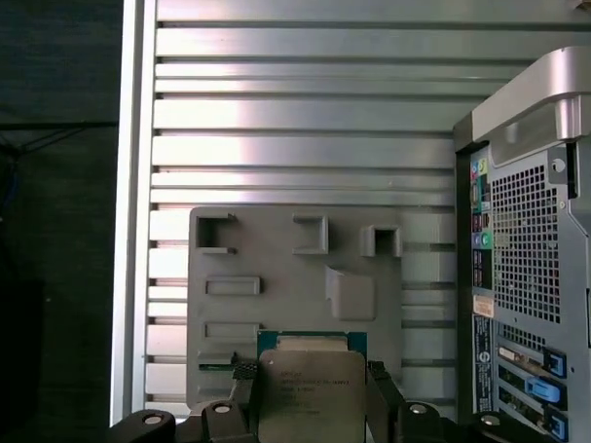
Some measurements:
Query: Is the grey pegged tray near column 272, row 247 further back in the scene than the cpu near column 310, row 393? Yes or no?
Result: yes
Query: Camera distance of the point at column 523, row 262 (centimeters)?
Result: 30.0
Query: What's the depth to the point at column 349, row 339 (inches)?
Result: 6.7
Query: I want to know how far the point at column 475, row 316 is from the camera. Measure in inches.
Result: 15.0
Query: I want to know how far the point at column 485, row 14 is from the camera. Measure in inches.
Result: 16.6
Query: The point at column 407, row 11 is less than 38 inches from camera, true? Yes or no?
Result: yes
